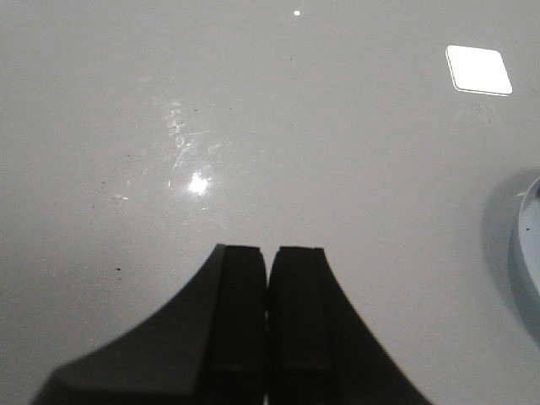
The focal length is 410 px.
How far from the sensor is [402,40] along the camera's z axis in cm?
44.3

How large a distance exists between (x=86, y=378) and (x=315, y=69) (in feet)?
1.231

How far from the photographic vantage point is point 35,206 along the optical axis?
0.970 ft

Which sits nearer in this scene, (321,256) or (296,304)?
(296,304)

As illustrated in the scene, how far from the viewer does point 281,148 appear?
1.146ft

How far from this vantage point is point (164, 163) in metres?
0.327

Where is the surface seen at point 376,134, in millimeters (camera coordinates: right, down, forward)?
(95, -44, 371)

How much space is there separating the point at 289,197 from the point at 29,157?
0.200 meters

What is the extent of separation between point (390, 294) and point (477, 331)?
0.210ft

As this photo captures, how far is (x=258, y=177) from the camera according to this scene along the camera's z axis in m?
0.332

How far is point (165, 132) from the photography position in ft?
1.124

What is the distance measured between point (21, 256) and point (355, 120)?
28.3cm

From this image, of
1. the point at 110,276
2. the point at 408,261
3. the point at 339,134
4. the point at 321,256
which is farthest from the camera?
the point at 339,134

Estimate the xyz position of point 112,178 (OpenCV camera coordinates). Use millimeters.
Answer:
(-120, -4, 315)

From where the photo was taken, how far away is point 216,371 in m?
0.072

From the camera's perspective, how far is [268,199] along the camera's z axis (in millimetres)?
323

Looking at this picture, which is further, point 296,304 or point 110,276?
point 110,276

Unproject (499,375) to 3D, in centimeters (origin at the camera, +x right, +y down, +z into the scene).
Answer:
(15.3, 12.8, 27.9)

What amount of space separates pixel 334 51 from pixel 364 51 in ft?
0.104

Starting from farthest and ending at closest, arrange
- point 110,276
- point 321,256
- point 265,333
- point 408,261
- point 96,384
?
point 408,261 > point 110,276 > point 321,256 > point 265,333 > point 96,384

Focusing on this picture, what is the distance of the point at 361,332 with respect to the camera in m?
0.082

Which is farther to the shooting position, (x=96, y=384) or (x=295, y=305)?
(x=295, y=305)

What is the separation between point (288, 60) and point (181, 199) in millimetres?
182
